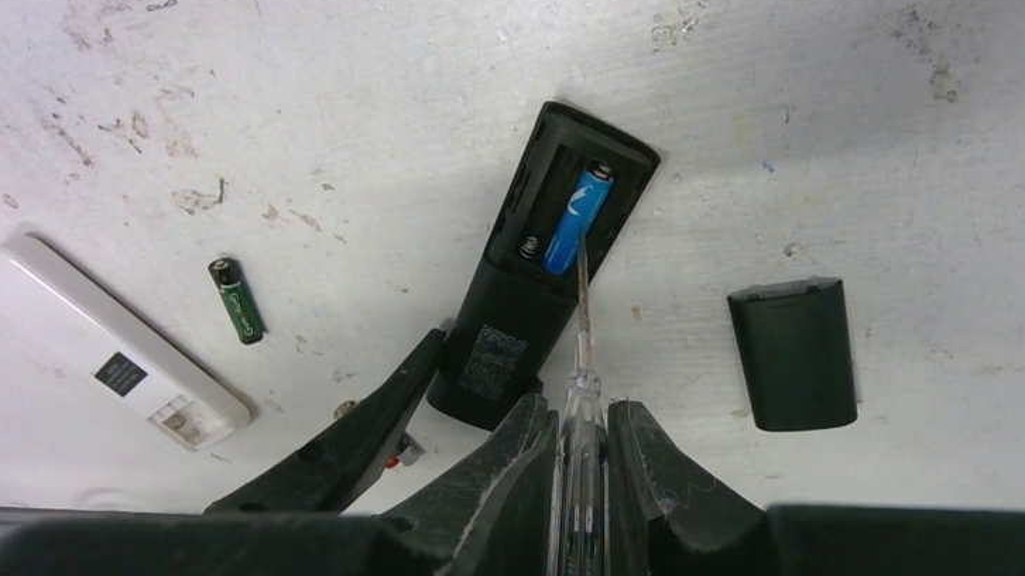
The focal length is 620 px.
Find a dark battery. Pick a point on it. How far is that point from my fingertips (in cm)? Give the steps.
Where the fingertips would meet: at (580, 403), depth ~ 14.9 cm
Dark battery: at (225, 268), depth ~ 26.3 cm
Forward = object depth - fingertip depth = 26.3 - 14.9 = 11.4 cm
Right of the fingertips ~ -15.6 cm
Down from the fingertips ~ -4.4 cm
Total distance = sqrt(forward**2 + right**2 + down**2) = sqrt(11.4**2 + (-15.6)**2 + (-4.4)**2) = 19.8 cm
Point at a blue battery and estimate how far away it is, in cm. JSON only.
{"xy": [595, 184], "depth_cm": 19.5}
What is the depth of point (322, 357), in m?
0.30
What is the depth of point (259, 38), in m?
0.20
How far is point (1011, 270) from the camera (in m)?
0.20
